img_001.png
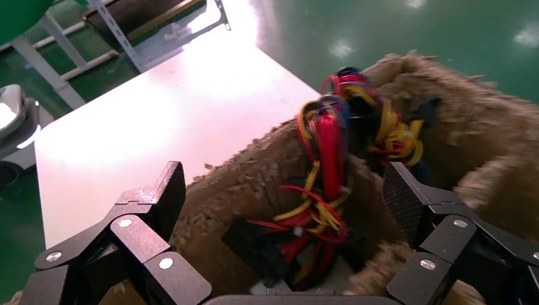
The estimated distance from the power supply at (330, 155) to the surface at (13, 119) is 6 ft.
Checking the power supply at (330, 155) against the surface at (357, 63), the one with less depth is the power supply at (330, 155).
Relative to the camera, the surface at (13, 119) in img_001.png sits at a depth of 5 ft.
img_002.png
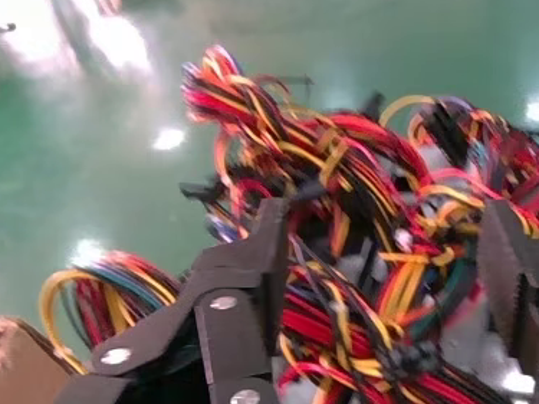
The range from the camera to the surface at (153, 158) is 9 ft.
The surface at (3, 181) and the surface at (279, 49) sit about 5 ft from each other.
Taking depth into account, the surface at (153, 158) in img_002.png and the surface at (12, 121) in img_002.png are 3 ft apart.
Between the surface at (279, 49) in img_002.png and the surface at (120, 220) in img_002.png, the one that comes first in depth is the surface at (120, 220) in img_002.png.
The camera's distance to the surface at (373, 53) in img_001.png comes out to 6 ft.
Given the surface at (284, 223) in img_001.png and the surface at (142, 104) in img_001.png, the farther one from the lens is the surface at (142, 104) in img_001.png.
